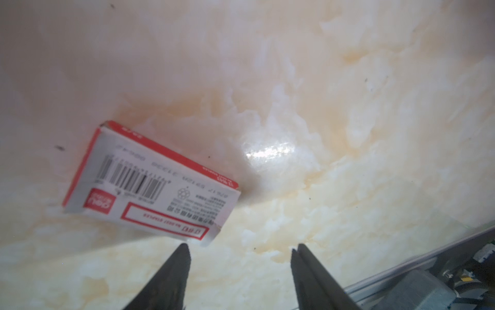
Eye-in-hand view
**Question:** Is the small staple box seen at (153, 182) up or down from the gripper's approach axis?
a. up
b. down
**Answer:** a.

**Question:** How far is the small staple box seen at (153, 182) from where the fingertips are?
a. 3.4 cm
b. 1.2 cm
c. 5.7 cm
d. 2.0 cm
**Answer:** c.

